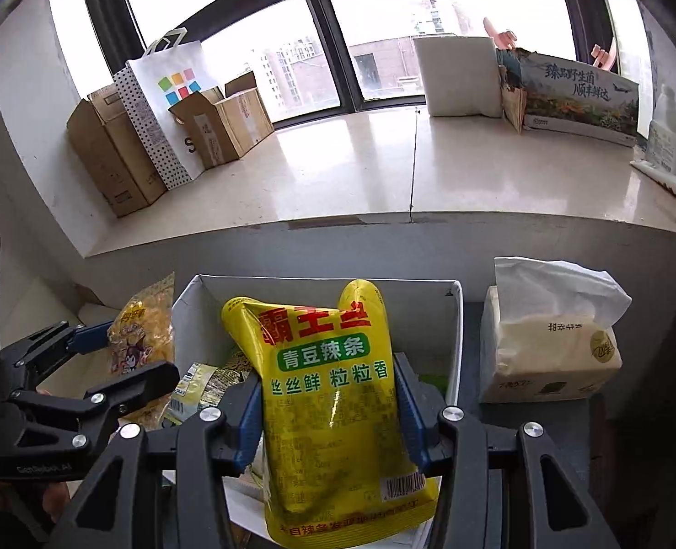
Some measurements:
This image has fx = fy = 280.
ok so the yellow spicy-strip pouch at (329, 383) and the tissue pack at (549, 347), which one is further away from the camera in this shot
The tissue pack.
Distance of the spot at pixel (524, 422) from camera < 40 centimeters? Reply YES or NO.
YES.
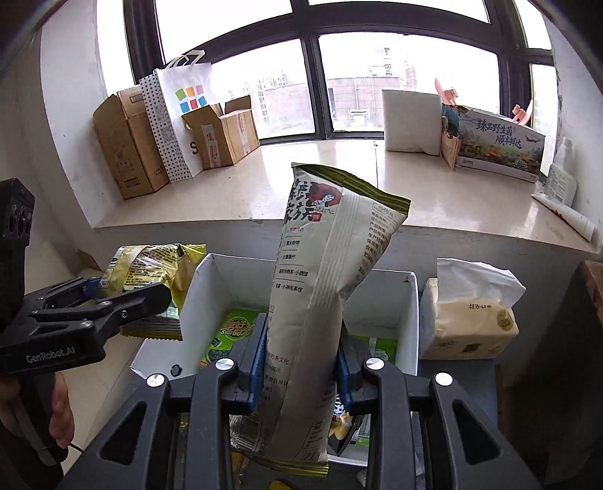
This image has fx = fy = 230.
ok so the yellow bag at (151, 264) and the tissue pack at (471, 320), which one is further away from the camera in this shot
The tissue pack.
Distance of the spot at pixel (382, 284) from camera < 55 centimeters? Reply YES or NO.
YES.
